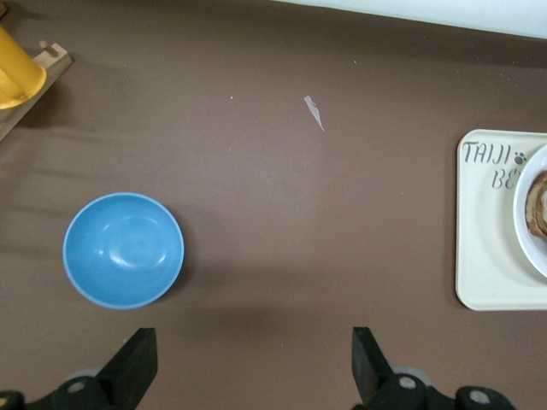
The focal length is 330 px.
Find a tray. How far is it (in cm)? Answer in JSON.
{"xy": [497, 278], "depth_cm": 49.0}
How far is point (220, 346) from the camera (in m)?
0.443
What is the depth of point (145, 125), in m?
0.438
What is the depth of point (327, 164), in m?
0.465
